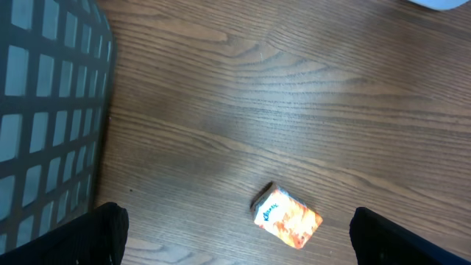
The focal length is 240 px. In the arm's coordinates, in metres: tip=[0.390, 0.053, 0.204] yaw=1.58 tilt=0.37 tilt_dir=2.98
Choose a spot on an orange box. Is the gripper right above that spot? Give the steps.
Orange box: at (283, 216)
Spot straight below the gripper: (225, 144)
Error right in the picture ≈ 0.072 m
Error up in the picture ≈ -0.086 m
Picture right, in the arm's axes = (cos(yaw), sin(yaw)) = (cos(1.58), sin(1.58)) = (-0.009, 1.000)
Picture up, in the arm's axes = (-sin(yaw), cos(yaw)) = (-1.000, -0.009)
Move = error right × picture right + error up × picture up = 0.072 × (-0.009, 1.000) + (-0.086) × (-1.000, -0.009) = (0.085, 0.073) m
Target = tip + move = (0.390, 0.053) + (0.085, 0.073) = (0.475, 0.126) m
Length of the move = √(0.085² + 0.073²) = 0.112 m
Lined up (within 0.02 m)? 0.112 ≥ 0.02, so no
